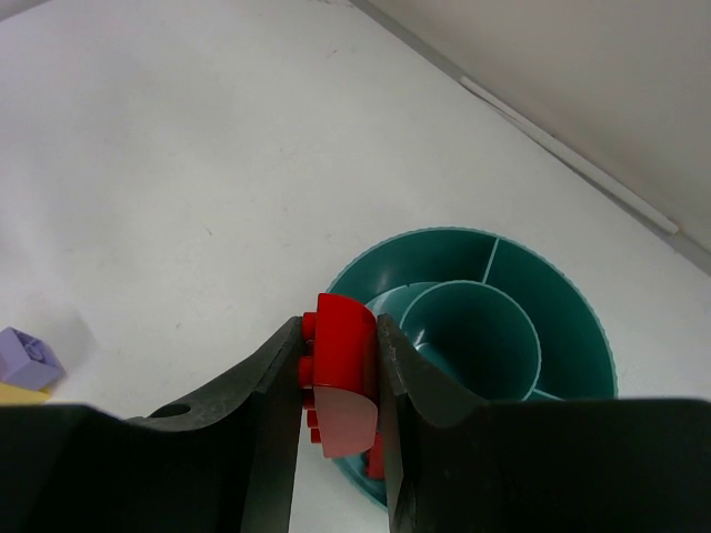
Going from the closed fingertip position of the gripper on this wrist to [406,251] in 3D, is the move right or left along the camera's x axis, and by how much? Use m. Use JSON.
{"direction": "right", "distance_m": 0.033}

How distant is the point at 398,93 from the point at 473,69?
3.17 inches

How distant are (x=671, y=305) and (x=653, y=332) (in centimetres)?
2.7

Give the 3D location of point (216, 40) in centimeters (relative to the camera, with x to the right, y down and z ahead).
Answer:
(-15.1, -24.4, 46.3)

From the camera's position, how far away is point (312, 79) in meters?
0.43

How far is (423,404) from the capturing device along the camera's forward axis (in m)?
0.08

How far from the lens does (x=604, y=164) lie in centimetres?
37.0

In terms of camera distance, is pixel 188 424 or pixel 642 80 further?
pixel 642 80

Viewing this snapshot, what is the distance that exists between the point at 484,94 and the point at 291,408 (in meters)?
0.39

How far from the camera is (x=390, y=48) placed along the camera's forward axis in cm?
44.7

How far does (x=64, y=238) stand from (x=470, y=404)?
1.275ft

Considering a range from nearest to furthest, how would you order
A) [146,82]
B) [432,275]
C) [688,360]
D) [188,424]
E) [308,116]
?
[188,424], [432,275], [688,360], [308,116], [146,82]

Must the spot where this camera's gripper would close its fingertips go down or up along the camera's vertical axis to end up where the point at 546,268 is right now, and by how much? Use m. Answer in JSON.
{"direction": "up", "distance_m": 0.020}

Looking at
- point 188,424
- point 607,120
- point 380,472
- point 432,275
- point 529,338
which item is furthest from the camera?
point 607,120

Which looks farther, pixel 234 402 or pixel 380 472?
pixel 380 472

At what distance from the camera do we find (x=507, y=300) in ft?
0.65

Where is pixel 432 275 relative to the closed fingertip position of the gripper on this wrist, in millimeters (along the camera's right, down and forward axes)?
(51, -15, 121)

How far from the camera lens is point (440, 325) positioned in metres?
0.25

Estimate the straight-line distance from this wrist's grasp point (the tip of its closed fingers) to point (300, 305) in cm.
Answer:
18.0

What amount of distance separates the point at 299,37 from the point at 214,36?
0.301 feet

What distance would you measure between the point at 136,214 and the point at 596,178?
1.273 feet

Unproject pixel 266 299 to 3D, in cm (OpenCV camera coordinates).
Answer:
(-6.9, 2.2, 32.9)

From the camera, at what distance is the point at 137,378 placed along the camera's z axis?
30.6 centimetres

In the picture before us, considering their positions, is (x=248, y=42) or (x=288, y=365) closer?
(x=288, y=365)

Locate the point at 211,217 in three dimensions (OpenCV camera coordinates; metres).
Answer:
(-0.121, -0.044, 0.363)

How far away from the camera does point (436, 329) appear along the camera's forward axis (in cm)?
26.0

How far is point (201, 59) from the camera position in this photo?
45.0 centimetres
